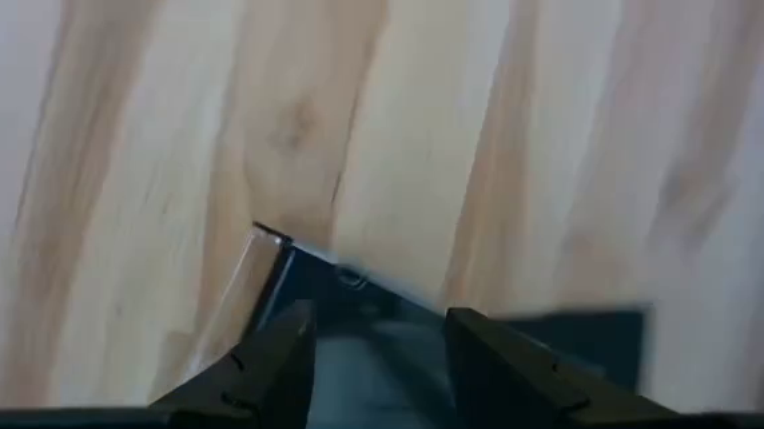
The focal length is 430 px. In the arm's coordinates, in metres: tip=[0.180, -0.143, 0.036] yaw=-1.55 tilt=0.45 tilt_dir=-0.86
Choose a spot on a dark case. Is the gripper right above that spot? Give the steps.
Dark case: pixel (365, 333)
Going straight down, the gripper lands at: (323, 290)
Gap right in the image ≈ 0.017 m
Gap up in the image ≈ -0.017 m
Image right, in the arm's axes = (cos(yaw), sin(yaw)) = (cos(-1.55), sin(-1.55)) = (0.021, -1.000)
Image up, in the arm's axes = (-sin(yaw), cos(yaw)) = (1.000, 0.021)
Move = gap right × image right + gap up × image up = 0.017 × (0.021, -1.000) + (-0.017) × (1.000, 0.021) = (-0.017, -0.017) m
Goal = tip + move = (0.180, -0.143) + (-0.017, -0.017) = (0.163, -0.160) m
Distance to move = √((-0.017)² + (-0.017)²) = 0.024 m
Lined up (within 0.02 m)? 0.024 ≥ 0.02, so no
